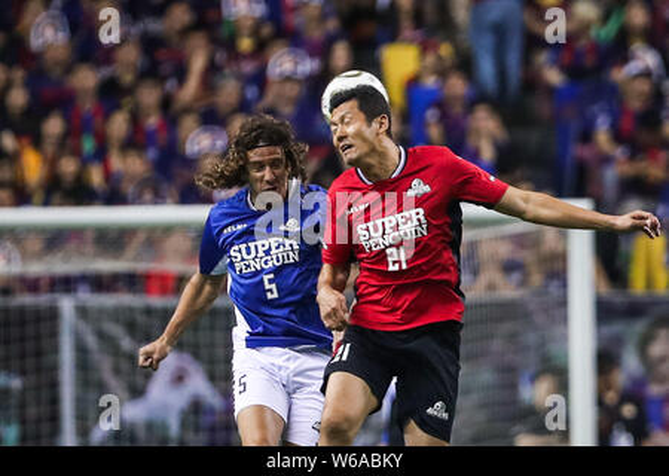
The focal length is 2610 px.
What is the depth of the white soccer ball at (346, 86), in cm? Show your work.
Edges: (321, 97), (389, 98)
Real span ≈ 28.3 cm
Span in pixels = √((389 − 321)² + (98 − 97)²) = 68 px
Depth = focal length × real span ÷ span in pixels = 2610 × 28.3 ÷ 68 = 1086.2 cm
